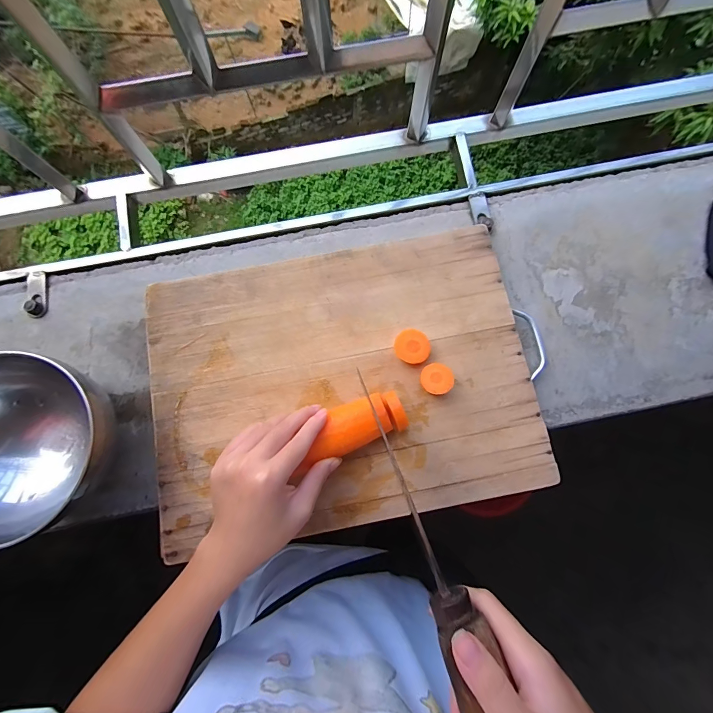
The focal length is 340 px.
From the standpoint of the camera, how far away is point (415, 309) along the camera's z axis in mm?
353

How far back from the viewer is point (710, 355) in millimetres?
358

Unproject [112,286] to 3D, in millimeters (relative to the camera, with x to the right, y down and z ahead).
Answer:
(-283, -81, 389)

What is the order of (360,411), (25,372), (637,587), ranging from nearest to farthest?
(360,411), (25,372), (637,587)

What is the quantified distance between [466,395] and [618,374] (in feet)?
0.557

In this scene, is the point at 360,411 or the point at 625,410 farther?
the point at 625,410

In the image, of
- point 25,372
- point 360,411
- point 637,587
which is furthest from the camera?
point 637,587

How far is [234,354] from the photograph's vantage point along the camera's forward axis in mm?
349

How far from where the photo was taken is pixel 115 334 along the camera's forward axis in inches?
14.85

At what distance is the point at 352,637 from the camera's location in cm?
31.8

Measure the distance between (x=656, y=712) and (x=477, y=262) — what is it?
1732 millimetres

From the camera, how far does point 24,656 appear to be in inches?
53.05

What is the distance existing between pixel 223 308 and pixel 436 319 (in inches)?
8.90

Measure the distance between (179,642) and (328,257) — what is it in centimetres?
35.9

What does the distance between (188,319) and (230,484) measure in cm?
19.3

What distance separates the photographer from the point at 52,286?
38.8cm

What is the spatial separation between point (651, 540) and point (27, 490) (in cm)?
185.7

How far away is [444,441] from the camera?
12.86 inches

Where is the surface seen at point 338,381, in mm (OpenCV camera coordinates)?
(-18, 26, 341)

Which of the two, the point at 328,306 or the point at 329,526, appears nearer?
the point at 329,526

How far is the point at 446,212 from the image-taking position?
39.5 cm

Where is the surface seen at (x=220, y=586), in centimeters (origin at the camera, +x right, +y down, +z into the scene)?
(-10.0, 17.0, 24.7)

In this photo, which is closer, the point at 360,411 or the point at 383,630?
the point at 360,411
